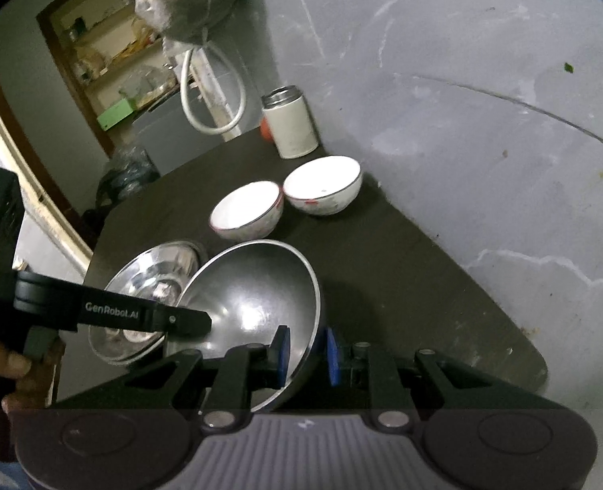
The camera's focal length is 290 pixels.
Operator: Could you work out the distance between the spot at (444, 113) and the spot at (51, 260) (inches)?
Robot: approximately 50.1 inches
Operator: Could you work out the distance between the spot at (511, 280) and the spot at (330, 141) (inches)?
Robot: approximately 12.6 inches
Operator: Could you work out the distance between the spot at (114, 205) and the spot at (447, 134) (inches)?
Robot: approximately 75.9 inches
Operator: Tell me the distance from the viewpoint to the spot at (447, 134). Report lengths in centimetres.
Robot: approximately 17.2 centimetres
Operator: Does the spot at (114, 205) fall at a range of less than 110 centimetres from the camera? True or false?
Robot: false
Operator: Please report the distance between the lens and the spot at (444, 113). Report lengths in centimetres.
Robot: approximately 16.3 centimetres
